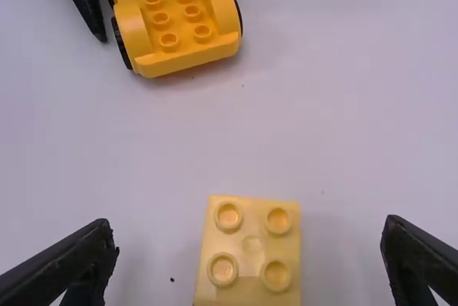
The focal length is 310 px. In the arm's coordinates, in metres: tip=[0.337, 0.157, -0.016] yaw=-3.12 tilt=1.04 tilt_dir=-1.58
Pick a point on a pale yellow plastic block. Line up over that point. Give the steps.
Pale yellow plastic block: at (253, 244)
Spot straight below the gripper: (247, 238)
Gap right in the image ≈ 0.001 m
Gap up in the image ≈ -0.002 m
Image right, in the arm's axes = (cos(yaw), sin(yaw)) = (cos(-3.12), sin(-3.12)) = (-1.000, -0.022)
Image up, in the arm's axes = (-sin(yaw), cos(yaw)) = (0.022, -1.000)
Move = gap right · image right + gap up · image up = 0.001 · (-1.000, -0.022) + (-0.002) · (0.022, -1.000) = (-0.001, 0.002) m
Goal = tip + move = (0.337, 0.157) + (-0.001, 0.002) = (0.336, 0.159) m
Distance to move = √((-0.001)² + 0.002²) = 0.002 m
Lined up to begin with (within 0.02 m)? 0.002 < 0.02, so yes
